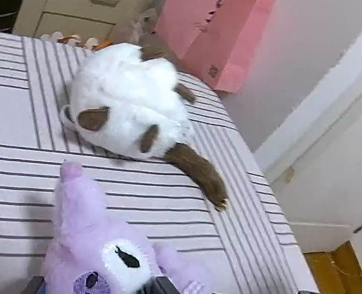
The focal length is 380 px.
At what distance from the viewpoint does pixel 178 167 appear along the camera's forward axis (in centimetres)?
30.1

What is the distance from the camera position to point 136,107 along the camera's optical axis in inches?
9.07

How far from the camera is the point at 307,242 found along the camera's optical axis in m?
1.443

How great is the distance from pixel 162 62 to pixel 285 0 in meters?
0.689

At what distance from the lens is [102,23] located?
1199mm

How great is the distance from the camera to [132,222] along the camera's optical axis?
0.772 ft

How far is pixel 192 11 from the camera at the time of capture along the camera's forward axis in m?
0.943

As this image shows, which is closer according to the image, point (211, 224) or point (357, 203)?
point (211, 224)

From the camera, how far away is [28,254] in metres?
0.178

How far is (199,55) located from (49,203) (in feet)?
2.506

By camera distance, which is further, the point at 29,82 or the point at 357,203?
the point at 357,203

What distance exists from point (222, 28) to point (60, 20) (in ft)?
1.775

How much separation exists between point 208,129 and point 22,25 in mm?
916

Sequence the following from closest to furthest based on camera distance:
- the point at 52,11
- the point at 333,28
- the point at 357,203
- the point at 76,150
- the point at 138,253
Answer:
the point at 138,253 < the point at 76,150 < the point at 333,28 < the point at 52,11 < the point at 357,203

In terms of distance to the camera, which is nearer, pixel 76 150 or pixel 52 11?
pixel 76 150

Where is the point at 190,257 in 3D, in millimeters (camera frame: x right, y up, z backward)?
(8, -72, -244)

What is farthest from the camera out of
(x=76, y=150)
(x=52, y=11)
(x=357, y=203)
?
(x=357, y=203)

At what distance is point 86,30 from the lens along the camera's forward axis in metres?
1.189

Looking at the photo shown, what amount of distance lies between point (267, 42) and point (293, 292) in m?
0.685

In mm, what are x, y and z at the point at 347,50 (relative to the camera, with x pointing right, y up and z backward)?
(344, 201, -700)

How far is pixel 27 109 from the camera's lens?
25.0 centimetres

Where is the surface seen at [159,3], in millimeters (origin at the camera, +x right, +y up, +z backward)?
(-52, 471, -1183)

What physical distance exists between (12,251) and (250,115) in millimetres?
769
